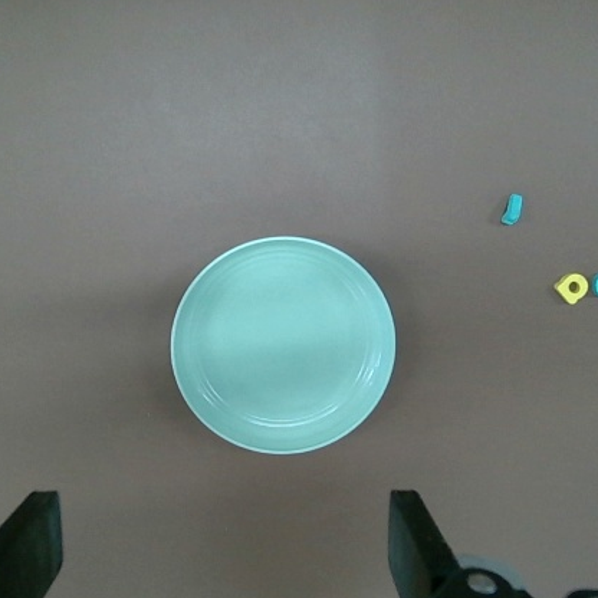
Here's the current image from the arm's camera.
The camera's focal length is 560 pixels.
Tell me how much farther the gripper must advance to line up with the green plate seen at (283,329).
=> 34.2 centimeters more.
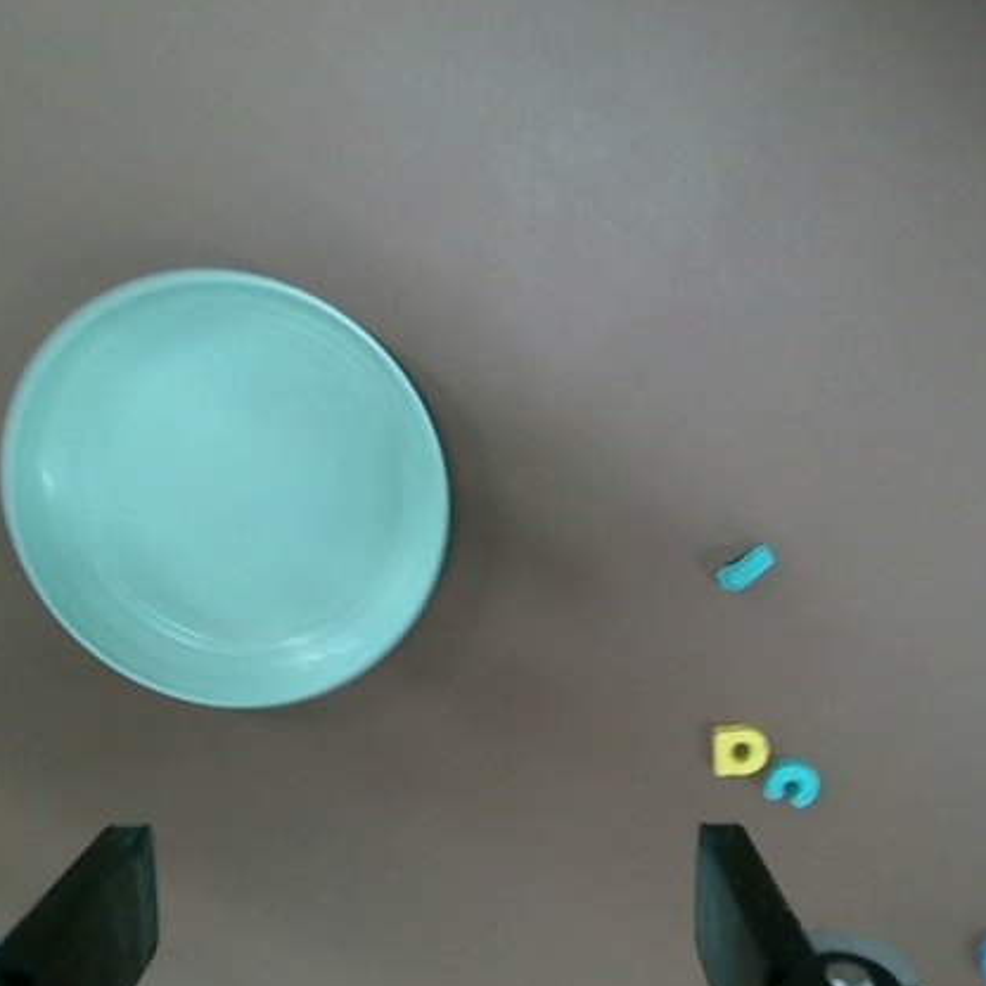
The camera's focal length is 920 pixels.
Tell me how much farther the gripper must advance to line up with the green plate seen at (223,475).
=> 26.2 centimeters more.
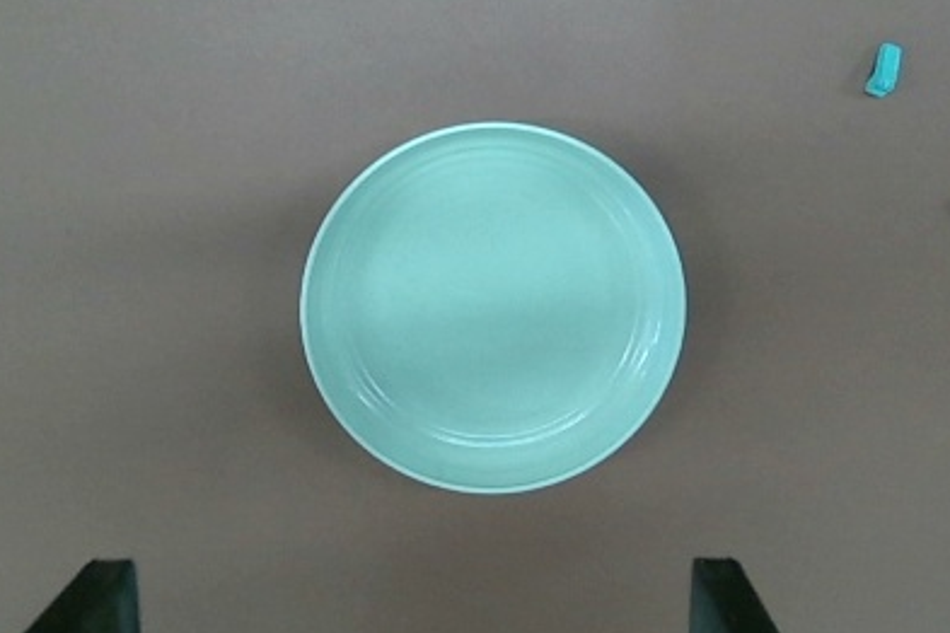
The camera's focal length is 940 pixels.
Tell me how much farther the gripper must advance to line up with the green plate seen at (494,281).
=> 33.3 centimeters more.
